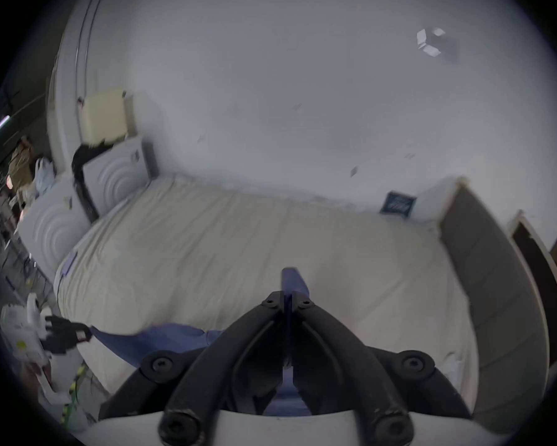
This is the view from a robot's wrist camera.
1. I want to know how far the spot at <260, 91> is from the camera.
approx. 73.8 centimeters
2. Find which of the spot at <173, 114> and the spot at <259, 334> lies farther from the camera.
the spot at <173, 114>
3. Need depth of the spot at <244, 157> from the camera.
approx. 100.1 centimeters
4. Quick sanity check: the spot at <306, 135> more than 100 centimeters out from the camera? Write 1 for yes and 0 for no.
0
